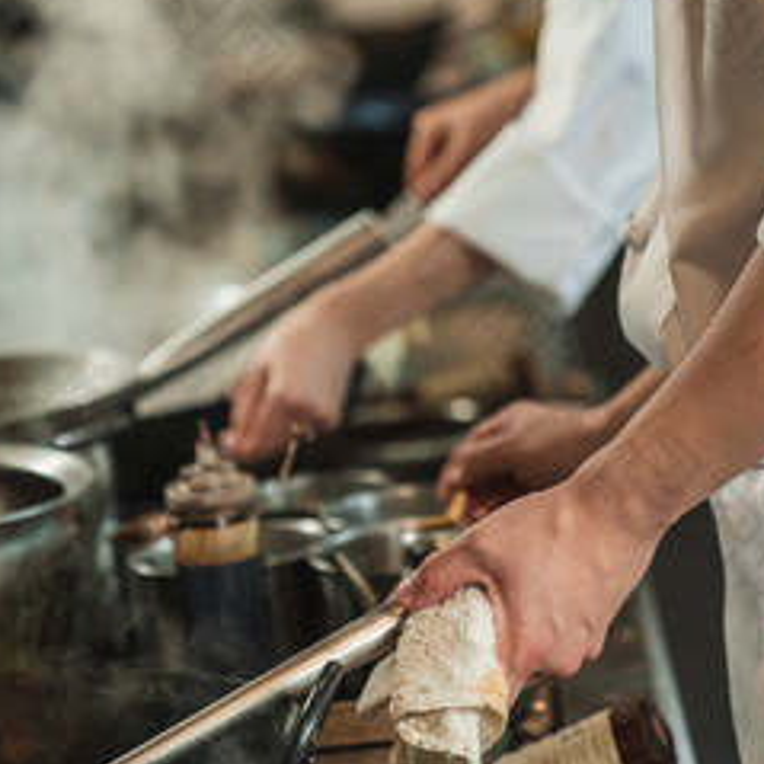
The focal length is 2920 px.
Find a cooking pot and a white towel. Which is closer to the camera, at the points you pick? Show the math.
Cooking pot: at (292, 589), depth ≈ 199.6 cm
White towel: at (442, 704), depth ≈ 150.3 cm
Compare the depths: 150.3 < 199.6
Answer: white towel
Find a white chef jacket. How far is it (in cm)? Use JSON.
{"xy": [583, 27], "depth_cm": 254.2}
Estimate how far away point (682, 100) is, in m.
1.728
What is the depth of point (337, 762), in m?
1.833
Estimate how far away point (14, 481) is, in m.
2.045
